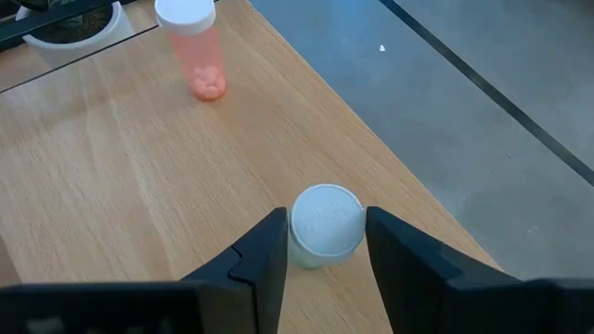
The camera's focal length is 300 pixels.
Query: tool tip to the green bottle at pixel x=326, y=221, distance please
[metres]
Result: 0.010 m.
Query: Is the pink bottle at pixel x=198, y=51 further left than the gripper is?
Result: Yes.
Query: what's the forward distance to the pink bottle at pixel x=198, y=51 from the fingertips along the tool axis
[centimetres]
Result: 6.7 cm.
